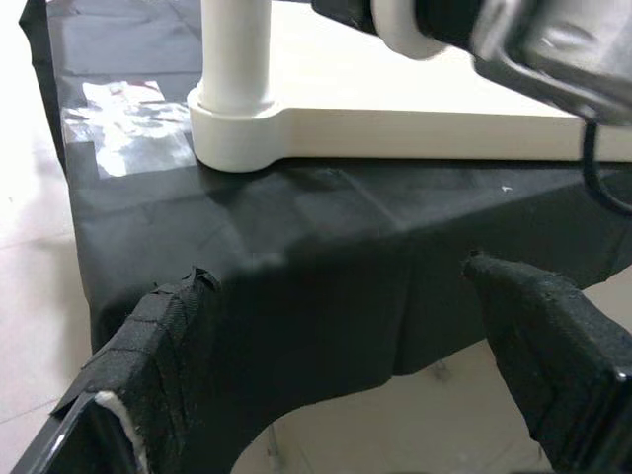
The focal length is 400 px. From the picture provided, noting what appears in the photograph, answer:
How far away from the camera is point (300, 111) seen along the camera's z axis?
8.92 inches

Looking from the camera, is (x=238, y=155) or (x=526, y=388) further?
(x=238, y=155)

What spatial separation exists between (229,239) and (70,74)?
23.7cm

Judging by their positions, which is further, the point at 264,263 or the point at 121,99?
the point at 121,99

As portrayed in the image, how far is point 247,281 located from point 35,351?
0.92 meters

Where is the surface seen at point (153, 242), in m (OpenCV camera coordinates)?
(-0.074, 0.003, 0.181)

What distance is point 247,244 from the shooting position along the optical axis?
0.617 ft

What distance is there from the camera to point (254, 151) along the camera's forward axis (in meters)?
0.23

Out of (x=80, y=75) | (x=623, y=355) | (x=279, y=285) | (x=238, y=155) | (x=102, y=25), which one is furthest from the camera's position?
(x=102, y=25)

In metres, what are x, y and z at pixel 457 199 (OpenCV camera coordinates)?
(0.081, -0.021, 0.229)

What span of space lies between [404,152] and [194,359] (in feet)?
0.68

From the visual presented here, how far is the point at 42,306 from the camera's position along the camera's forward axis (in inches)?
36.79

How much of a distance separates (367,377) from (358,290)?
0.224 feet

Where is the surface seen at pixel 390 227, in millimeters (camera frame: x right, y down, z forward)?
(38, -4, 206)

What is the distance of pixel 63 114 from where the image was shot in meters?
0.27

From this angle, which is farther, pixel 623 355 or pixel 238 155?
pixel 238 155

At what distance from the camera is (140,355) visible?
0.07 meters

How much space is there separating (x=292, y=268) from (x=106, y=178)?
0.12 m

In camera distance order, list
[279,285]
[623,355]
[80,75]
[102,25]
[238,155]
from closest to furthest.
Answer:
1. [623,355]
2. [279,285]
3. [238,155]
4. [80,75]
5. [102,25]

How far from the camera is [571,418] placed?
66 millimetres

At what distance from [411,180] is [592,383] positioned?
0.19 meters

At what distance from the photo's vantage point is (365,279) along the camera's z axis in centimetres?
19.8

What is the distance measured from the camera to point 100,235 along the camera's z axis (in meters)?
0.18
